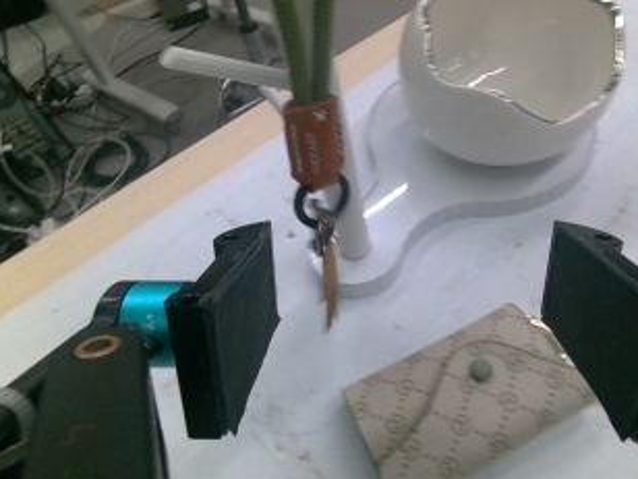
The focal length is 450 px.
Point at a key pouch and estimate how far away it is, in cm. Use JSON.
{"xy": [448, 409], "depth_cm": 19.9}
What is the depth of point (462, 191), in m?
0.30
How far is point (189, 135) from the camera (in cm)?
133.2
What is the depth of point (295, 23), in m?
0.13
